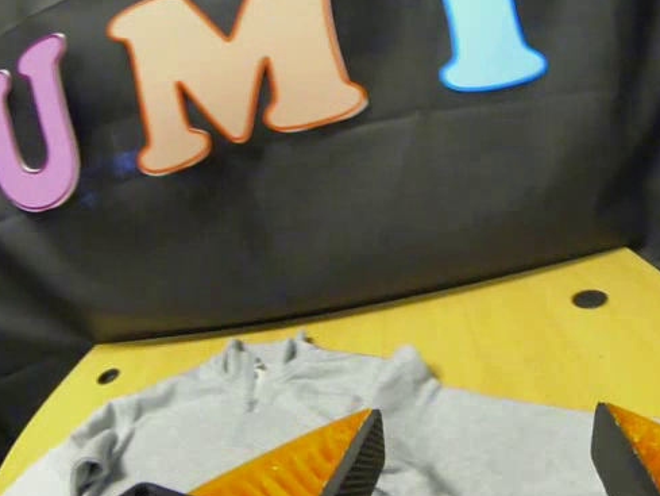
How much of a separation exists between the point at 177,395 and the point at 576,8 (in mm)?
946

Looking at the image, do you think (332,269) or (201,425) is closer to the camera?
(201,425)

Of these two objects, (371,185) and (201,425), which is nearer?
(201,425)

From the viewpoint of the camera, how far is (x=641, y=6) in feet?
1.659

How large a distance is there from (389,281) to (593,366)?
0.359 meters

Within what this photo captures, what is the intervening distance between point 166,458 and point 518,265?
637 mm

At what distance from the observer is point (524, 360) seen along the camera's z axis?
46.8 cm

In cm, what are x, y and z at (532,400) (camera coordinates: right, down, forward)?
(20.2, 18.9, 39.7)

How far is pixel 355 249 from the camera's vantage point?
0.682 metres

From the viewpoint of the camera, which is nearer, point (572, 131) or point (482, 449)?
point (482, 449)

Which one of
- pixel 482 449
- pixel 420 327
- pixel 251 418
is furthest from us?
pixel 420 327

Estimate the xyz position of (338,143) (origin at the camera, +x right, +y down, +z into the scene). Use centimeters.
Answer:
(0.7, -17.5, 63.9)

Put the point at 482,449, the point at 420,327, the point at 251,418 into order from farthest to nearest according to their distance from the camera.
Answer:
1. the point at 420,327
2. the point at 251,418
3. the point at 482,449

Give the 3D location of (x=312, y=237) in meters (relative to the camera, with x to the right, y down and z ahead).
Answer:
(-0.028, -0.019, 0.682)

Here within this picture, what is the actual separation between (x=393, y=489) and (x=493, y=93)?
24.18 inches

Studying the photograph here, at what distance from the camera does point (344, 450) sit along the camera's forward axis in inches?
4.77

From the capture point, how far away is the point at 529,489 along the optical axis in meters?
0.292

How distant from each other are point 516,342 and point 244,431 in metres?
0.375

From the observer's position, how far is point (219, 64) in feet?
1.957

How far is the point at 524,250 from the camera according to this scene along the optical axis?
661 millimetres

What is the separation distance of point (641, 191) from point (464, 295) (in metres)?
0.400

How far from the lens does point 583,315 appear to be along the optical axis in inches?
19.96

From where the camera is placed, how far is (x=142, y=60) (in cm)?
58.5
